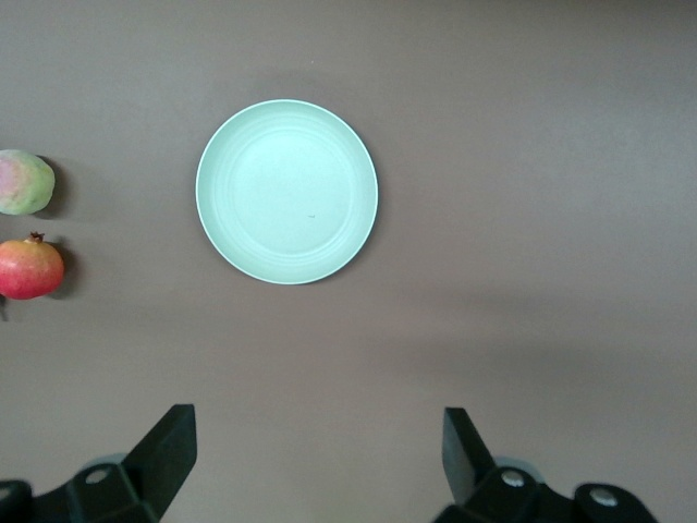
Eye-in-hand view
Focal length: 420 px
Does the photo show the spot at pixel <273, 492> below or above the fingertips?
Below
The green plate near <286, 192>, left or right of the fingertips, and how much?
Left by 6.8cm
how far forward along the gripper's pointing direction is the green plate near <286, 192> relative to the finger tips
39.6cm
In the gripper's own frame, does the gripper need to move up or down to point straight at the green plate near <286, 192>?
Up
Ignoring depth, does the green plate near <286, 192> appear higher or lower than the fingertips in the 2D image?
Higher
